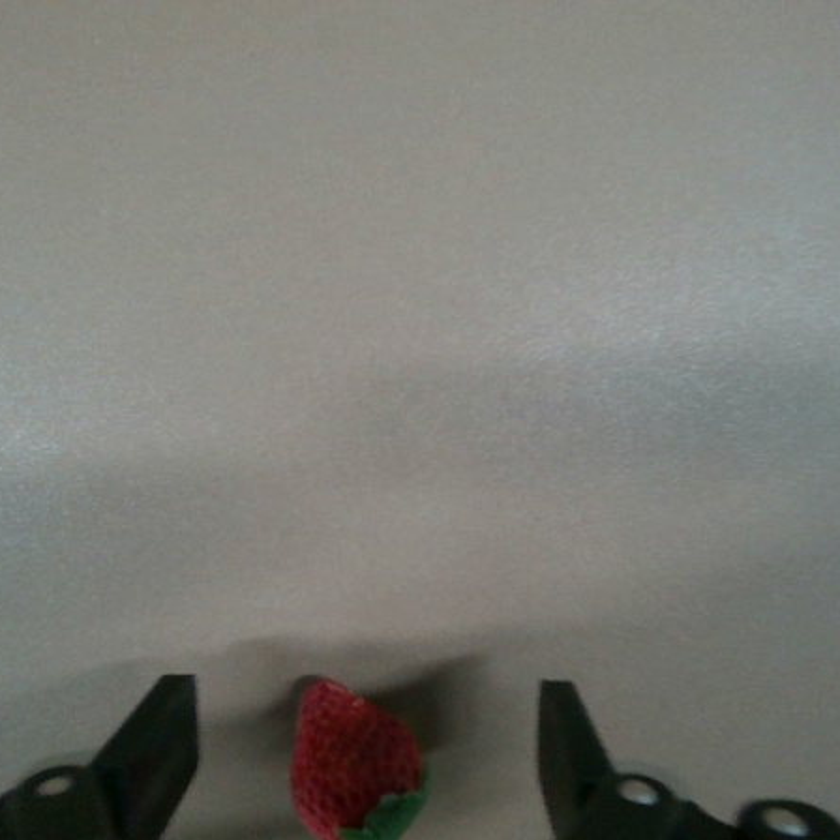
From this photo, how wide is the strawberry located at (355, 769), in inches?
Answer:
About 1.1in
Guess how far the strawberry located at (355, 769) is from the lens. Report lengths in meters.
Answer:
About 0.147m
